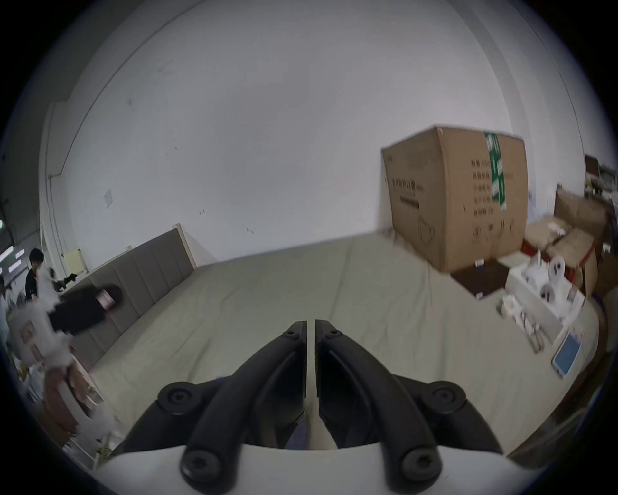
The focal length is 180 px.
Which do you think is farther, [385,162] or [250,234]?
[250,234]

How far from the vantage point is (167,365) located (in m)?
0.39

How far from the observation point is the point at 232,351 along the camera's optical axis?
0.44 metres

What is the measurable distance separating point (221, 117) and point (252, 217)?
721 millimetres

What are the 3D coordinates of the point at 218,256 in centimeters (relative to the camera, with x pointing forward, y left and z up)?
(127.5, 68.5, -6.7)

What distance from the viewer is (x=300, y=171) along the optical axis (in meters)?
1.03

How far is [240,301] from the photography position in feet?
2.29

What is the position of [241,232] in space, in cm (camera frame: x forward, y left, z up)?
(119.4, 46.1, 10.2)

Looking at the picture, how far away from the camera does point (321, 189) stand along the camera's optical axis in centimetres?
106.0

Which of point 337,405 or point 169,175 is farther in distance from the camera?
point 169,175

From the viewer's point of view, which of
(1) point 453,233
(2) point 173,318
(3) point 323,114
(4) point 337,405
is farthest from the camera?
(3) point 323,114

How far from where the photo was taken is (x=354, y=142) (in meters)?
0.94

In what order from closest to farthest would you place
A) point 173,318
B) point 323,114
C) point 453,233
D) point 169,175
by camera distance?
point 453,233, point 173,318, point 323,114, point 169,175

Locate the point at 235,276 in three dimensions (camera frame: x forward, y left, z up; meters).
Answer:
(0.943, 0.402, -0.158)

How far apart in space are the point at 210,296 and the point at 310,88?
1.29m

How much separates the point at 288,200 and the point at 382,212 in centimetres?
59.1

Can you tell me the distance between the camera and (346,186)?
104.1cm

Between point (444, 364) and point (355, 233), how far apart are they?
0.94 meters

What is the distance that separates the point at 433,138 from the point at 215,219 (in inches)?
51.06

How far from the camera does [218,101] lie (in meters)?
0.86

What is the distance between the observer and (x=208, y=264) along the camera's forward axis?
127.6cm

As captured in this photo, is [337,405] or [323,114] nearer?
[337,405]

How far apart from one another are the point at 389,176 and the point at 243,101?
102.1cm
